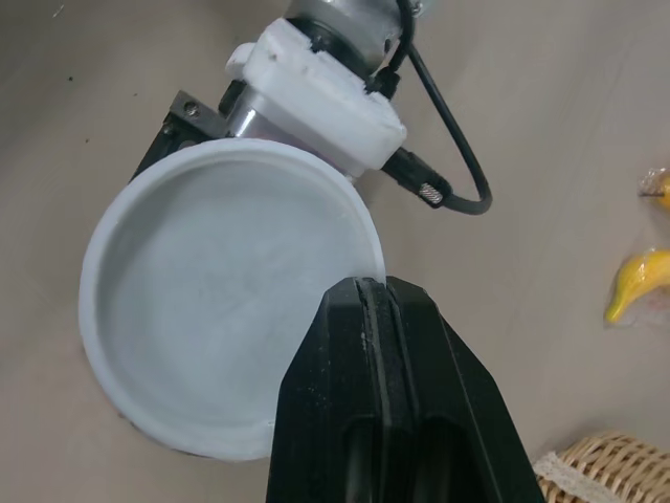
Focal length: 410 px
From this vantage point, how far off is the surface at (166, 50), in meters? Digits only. 0.206
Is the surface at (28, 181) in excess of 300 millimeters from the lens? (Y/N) N
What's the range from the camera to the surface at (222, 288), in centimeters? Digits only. 10.0
